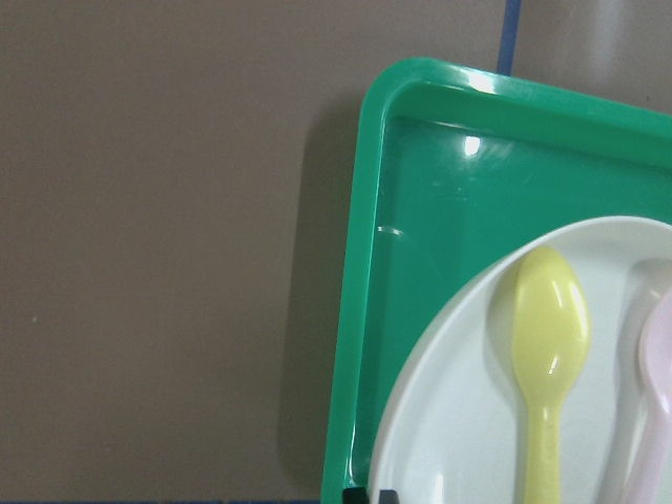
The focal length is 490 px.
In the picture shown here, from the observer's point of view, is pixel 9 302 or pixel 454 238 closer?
pixel 9 302

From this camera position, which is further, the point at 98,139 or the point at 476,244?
the point at 476,244

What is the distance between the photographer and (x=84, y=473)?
0.245 metres

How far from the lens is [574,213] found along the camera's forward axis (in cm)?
32.0

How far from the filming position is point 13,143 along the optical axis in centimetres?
22.8

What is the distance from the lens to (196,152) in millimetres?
252

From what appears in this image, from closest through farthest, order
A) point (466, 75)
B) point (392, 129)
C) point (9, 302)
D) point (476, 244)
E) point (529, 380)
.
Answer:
1. point (529, 380)
2. point (9, 302)
3. point (466, 75)
4. point (392, 129)
5. point (476, 244)

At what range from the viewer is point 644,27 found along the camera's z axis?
0.335 metres

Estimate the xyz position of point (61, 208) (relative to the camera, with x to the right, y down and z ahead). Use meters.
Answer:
(-0.133, -0.022, 0.235)

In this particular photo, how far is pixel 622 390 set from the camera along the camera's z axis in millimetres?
191

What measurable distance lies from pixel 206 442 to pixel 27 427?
86 millimetres

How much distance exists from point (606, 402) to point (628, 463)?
26mm

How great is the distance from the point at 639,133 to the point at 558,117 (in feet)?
0.199

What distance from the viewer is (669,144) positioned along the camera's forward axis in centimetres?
30.9

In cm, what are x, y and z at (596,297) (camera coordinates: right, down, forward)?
(10.0, 1.7, 18.6)

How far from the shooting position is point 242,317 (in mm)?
263

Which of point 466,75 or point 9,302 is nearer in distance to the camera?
point 9,302

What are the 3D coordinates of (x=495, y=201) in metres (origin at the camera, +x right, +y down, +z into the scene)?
(0.099, -0.033, 0.303)

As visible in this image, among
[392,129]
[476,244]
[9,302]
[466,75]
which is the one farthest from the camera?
[476,244]

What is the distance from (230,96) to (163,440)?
18.4 centimetres

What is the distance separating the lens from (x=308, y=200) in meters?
0.270

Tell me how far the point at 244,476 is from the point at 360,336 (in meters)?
0.104

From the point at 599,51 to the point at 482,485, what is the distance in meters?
0.293
